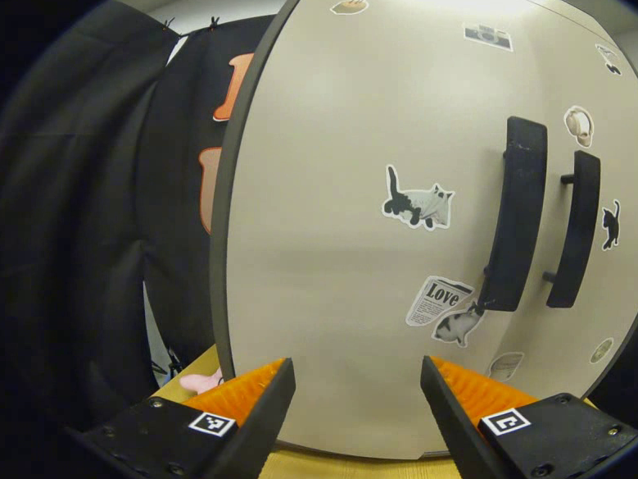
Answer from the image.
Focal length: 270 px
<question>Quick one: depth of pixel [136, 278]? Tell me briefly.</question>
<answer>The depth of pixel [136, 278] is 748 mm.</answer>
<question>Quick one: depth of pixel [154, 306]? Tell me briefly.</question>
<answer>The depth of pixel [154, 306] is 814 mm.</answer>
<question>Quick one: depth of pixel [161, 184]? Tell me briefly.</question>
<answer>The depth of pixel [161, 184] is 752 mm.</answer>
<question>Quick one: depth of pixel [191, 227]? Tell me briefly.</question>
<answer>The depth of pixel [191, 227] is 779 mm.</answer>
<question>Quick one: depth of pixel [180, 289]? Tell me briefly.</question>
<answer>The depth of pixel [180, 289] is 829 mm.</answer>
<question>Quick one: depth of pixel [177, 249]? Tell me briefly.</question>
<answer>The depth of pixel [177, 249] is 803 mm.</answer>
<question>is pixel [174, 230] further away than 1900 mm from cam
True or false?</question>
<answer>false</answer>
